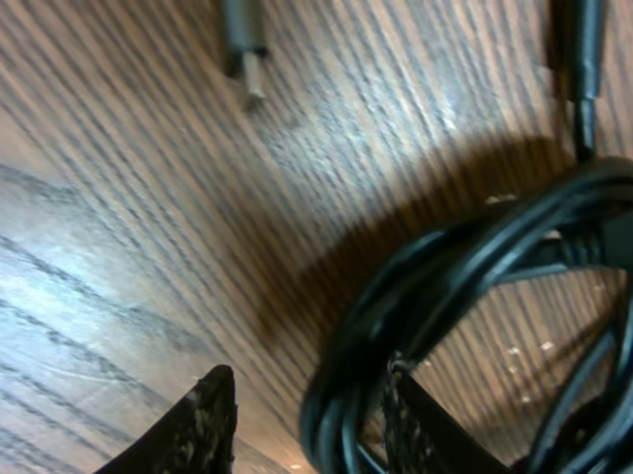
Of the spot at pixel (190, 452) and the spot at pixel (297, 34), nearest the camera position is the spot at pixel (190, 452).
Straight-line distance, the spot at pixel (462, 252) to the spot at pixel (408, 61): 45 mm.
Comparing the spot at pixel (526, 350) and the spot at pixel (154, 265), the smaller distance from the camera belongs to the spot at pixel (154, 265).
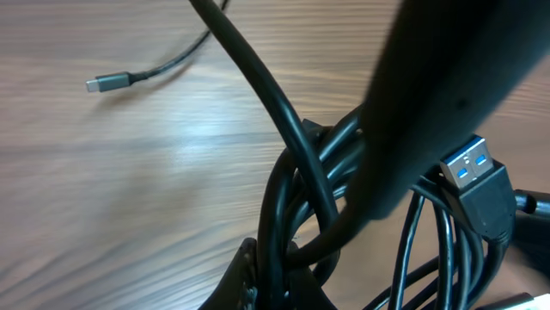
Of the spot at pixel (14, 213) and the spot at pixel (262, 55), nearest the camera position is the spot at pixel (14, 213).
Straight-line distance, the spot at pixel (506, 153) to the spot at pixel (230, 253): 491 mm.
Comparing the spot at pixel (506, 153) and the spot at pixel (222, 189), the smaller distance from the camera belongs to the spot at pixel (222, 189).
